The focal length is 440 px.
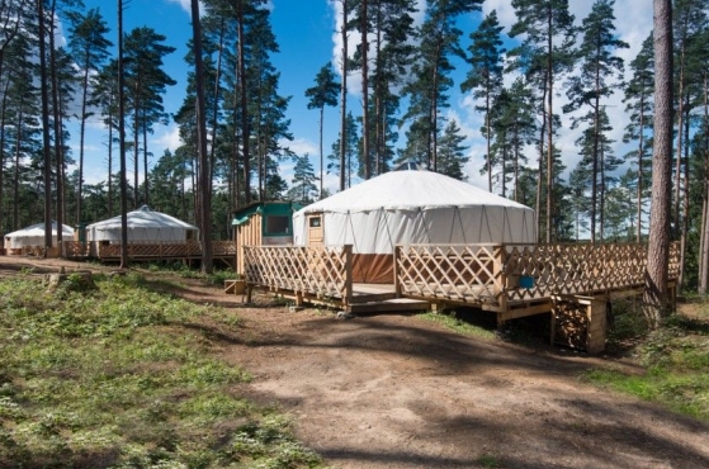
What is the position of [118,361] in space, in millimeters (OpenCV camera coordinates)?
(-2999, 1622, 5608)

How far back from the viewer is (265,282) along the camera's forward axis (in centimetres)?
1142

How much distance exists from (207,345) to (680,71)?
78.2ft

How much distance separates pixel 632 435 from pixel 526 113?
994 inches

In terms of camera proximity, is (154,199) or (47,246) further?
(154,199)

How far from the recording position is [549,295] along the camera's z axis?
8.45 meters

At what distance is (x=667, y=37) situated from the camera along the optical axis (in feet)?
28.0

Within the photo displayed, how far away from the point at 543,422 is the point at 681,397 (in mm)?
2238

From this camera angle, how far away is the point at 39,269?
15.3m

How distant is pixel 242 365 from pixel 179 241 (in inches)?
899

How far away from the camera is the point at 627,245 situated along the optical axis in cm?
1145

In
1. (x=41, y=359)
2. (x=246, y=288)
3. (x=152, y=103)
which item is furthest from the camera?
(x=152, y=103)

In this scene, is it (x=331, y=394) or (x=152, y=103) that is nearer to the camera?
(x=331, y=394)

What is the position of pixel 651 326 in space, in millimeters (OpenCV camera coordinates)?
(5909, 1834, 8781)

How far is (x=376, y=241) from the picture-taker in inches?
469

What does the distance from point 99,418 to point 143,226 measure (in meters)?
23.8

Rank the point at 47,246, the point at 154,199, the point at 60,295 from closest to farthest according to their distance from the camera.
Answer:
the point at 60,295, the point at 47,246, the point at 154,199

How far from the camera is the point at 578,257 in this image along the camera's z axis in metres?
9.64

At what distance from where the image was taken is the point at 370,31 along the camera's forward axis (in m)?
19.0

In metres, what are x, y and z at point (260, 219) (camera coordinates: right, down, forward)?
(-3.37, -0.52, 15.90)

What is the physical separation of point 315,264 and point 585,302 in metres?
5.29

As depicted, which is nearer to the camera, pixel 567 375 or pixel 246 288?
pixel 567 375

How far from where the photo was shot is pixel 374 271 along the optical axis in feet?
39.2
